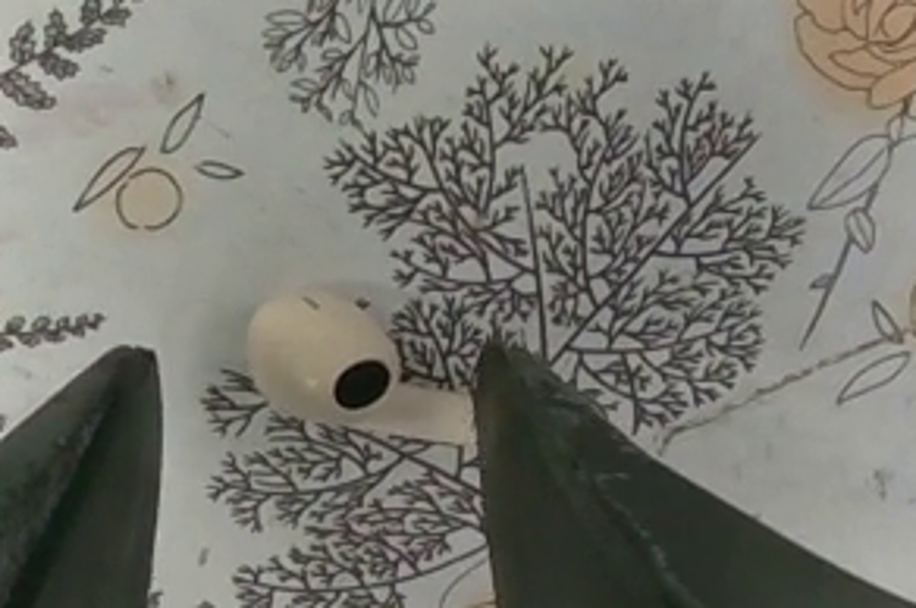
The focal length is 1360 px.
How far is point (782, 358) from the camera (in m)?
0.171
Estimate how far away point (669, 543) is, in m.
0.088
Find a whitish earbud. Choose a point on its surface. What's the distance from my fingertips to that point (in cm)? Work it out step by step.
Where the fingertips would meet: pixel (316, 376), depth ≈ 14.9 cm
Whitish earbud: pixel (324, 368), depth ≈ 16.1 cm
Ahead = object depth - fingertip depth = 16.1 - 14.9 = 1.2 cm
Right of the fingertips ≈ 0.1 cm
Down from the fingertips ≈ 0.0 cm
Distance = sqrt(ahead^2 + right^2 + down^2) = sqrt(1.2^2 + 0.1^2 + 0.0^2) = 1.2 cm
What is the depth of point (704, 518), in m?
0.095
